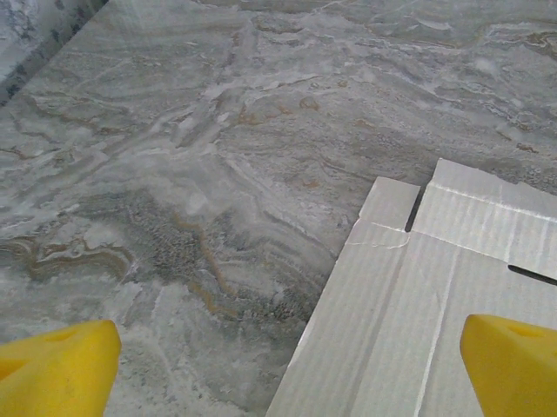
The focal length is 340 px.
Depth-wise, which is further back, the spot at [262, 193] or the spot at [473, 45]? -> the spot at [473, 45]
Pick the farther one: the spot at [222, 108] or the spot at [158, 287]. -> the spot at [222, 108]
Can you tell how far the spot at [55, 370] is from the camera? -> approx. 7 centimetres
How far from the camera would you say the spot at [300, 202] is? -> approx. 19 centimetres
